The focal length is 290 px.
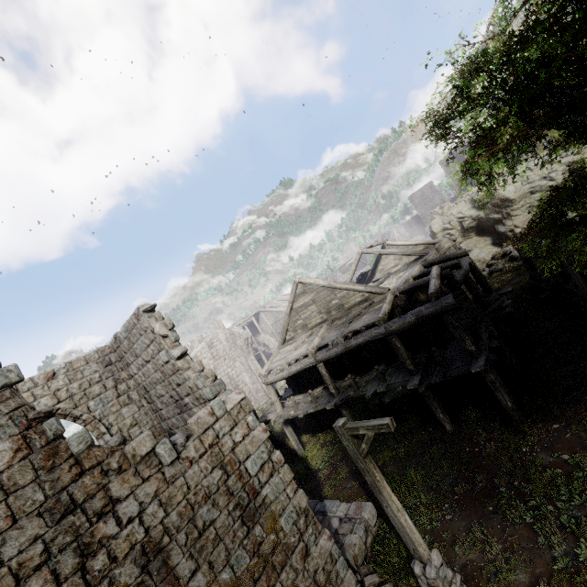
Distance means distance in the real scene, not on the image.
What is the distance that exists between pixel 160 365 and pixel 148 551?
514cm

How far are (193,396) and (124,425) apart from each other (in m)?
3.97

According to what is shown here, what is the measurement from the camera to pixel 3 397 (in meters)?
5.24

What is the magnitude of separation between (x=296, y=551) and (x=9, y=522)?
602cm

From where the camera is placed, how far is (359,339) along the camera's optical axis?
13078 mm

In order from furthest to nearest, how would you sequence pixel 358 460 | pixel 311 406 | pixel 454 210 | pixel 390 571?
pixel 454 210 > pixel 311 406 > pixel 390 571 > pixel 358 460

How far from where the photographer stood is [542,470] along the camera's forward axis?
8039 mm

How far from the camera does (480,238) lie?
3084 centimetres

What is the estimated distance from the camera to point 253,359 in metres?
34.1

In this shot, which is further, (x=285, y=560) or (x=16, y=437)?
(x=285, y=560)

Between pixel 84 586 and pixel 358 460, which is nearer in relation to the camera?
pixel 84 586

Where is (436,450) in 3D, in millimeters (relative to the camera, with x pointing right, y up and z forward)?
(5414, -5971, 11141)

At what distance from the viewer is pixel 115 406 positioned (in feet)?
35.8

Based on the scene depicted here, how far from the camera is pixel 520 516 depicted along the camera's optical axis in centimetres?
744

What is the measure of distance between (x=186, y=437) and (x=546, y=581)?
818 centimetres

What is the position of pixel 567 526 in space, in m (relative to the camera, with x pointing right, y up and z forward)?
(6.17, -5.24, 6.61)

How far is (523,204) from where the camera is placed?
1021 inches

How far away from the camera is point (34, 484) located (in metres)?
5.03

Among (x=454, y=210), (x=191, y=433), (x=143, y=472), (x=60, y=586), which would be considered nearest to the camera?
(x=60, y=586)

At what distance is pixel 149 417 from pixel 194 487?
19.8 feet

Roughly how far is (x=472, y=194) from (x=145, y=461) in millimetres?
37515

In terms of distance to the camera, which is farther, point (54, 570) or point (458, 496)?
point (458, 496)

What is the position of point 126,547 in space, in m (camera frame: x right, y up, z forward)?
(-3.09, -4.68, 5.41)
